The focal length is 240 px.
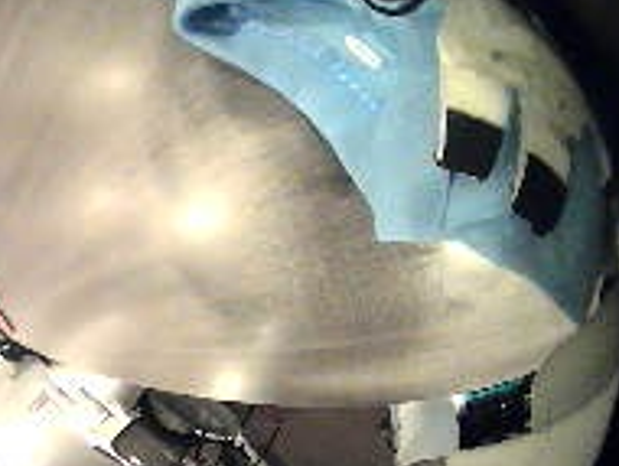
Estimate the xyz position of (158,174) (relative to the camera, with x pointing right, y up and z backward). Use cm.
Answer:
(-11.0, 5.1, -16.4)

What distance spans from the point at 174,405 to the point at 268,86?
56.72 inches

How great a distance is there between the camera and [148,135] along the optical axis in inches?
5.98

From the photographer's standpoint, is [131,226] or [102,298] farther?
[102,298]

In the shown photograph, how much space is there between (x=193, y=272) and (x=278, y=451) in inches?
108.16

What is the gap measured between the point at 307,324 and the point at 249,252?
0.082 metres

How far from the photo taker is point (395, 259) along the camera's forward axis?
179 mm

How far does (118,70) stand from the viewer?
0.131 m

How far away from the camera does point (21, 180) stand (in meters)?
0.162

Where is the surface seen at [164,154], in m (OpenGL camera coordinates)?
(-0.100, 0.063, -0.158)

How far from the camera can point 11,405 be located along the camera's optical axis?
3.559 ft

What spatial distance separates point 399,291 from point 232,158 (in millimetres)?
151

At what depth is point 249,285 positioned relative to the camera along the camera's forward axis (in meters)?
0.198

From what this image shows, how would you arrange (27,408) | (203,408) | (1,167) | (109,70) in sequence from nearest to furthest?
(109,70), (1,167), (203,408), (27,408)

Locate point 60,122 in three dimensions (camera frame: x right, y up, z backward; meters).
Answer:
(-0.209, 0.124, -0.142)

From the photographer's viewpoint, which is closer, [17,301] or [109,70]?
[109,70]

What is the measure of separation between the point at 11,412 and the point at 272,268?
4982mm

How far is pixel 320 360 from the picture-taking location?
0.737 feet

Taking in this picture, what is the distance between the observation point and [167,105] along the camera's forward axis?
5.69 inches

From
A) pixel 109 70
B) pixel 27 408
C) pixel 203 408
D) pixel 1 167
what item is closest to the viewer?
pixel 109 70

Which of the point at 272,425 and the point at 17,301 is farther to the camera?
the point at 272,425

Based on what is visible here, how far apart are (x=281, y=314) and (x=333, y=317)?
4.4cm

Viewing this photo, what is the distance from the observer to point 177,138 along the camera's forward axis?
15.4 centimetres
